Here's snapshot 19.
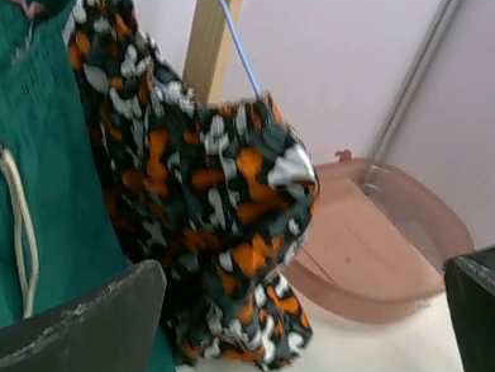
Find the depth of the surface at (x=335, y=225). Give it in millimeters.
978
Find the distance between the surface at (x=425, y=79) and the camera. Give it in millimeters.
1009
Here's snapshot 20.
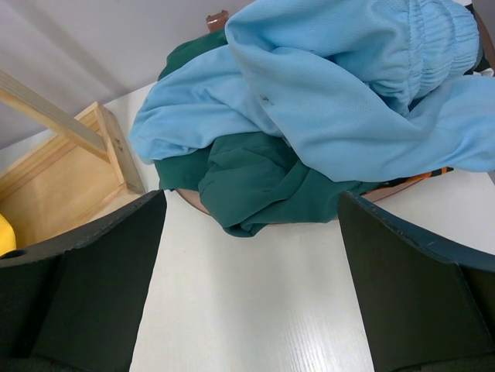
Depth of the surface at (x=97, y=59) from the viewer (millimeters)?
565
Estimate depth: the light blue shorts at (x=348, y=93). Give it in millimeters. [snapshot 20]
221
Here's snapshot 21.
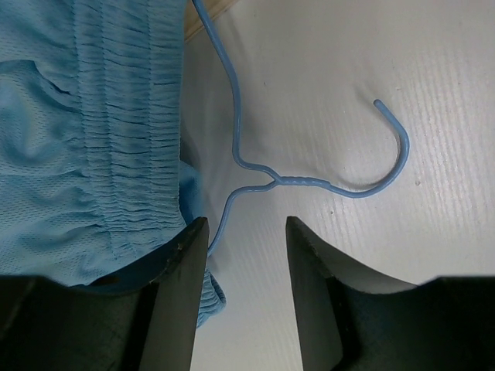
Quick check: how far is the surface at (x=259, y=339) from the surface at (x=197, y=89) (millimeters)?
201
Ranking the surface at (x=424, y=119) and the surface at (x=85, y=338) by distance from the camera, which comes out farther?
surface at (x=424, y=119)
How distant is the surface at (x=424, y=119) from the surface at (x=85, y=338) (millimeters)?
178
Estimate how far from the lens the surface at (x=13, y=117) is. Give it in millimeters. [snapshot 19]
393
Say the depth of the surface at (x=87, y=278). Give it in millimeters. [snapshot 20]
83
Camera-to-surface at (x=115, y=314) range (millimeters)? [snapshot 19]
115
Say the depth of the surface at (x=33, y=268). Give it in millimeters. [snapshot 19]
407
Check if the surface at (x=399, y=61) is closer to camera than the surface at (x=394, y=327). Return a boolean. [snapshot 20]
False
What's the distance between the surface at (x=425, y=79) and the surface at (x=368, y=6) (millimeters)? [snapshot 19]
245
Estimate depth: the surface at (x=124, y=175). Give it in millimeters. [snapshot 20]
497
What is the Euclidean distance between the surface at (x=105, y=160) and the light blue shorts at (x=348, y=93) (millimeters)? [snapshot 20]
465
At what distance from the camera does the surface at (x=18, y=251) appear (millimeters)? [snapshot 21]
148
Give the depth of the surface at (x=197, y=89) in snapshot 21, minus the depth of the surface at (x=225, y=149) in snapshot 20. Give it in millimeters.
-178
